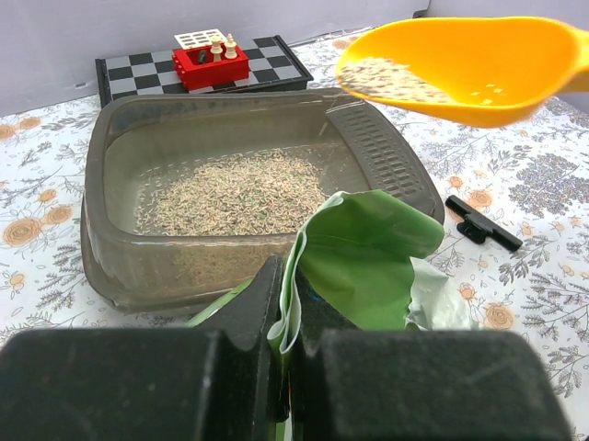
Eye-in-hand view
Prompt: How much distance lies between point (x=465, y=114) and point (x=20, y=175), point to point? I need it in centimeters. Tell me briefly.
Response: About 52 cm.

Prompt: How much distance lies between point (x=25, y=290) and point (x=398, y=47), point to point? I need it in centimeters. Tell me briefly.
Response: About 41 cm.

Prompt: How much distance lies between point (x=538, y=192) and point (x=361, y=25), point to point? I need it in centimeters. Tell me briefly.
Response: About 54 cm.

Prompt: Estimate the camera's range to point (x=499, y=277). I need it in centimeters. Answer in a sentence.
Response: It's about 40 cm away.

Prompt: What depth does the camera see point (x=465, y=114) at? I need it in centimeters. Tell me briefly.
Response: 19 cm from the camera.

Prompt: Seen from the camera, which is farther off, point (x=25, y=290) or point (x=398, y=47)? Answer in a sentence.
Response: Point (x=25, y=290) is more distant.

